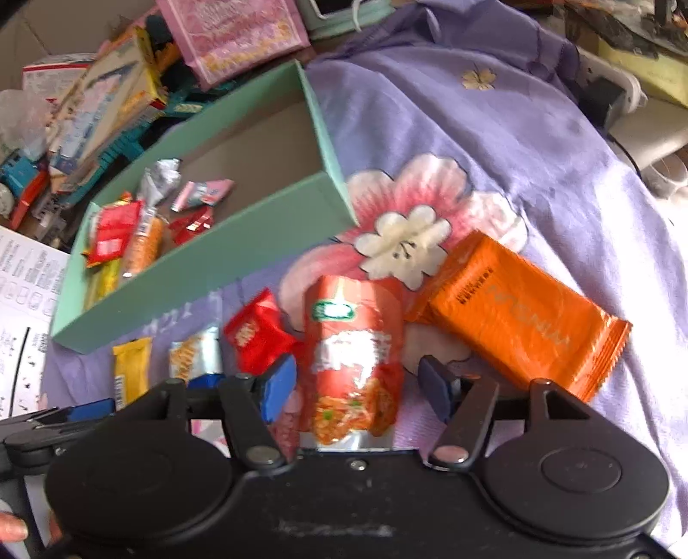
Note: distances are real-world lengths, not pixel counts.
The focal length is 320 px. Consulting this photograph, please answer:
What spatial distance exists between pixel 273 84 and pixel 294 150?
0.377ft

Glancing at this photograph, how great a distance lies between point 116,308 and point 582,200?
0.394 m

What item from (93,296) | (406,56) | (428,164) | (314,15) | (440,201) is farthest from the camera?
(314,15)

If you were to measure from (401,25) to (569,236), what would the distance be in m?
0.382

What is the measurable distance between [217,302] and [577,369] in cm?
24.9

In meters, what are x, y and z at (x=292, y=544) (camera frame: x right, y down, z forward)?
(-0.009, 0.038, 0.035)

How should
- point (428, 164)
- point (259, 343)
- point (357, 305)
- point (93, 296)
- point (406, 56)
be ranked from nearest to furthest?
point (357, 305), point (259, 343), point (428, 164), point (93, 296), point (406, 56)

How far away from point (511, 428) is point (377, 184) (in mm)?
194

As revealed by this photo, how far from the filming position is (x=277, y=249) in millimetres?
229

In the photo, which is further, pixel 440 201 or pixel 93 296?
pixel 93 296

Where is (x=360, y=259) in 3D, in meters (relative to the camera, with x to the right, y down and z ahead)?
(0.003, -0.017, 0.213)

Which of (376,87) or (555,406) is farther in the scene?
(376,87)

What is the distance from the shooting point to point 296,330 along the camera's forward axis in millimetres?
204

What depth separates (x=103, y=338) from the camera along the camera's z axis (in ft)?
0.873

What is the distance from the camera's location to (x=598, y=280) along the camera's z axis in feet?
0.499

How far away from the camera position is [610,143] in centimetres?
22.1

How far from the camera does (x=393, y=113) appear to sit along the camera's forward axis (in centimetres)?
27.4

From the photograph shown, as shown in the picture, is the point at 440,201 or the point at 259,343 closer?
the point at 259,343

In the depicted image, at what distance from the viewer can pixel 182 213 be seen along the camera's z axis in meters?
0.317

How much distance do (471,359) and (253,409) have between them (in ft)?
0.402

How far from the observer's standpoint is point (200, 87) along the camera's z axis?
0.454m

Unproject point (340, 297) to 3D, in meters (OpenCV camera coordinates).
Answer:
(-0.007, 0.006, 0.148)

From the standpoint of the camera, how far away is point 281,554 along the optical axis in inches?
1.29
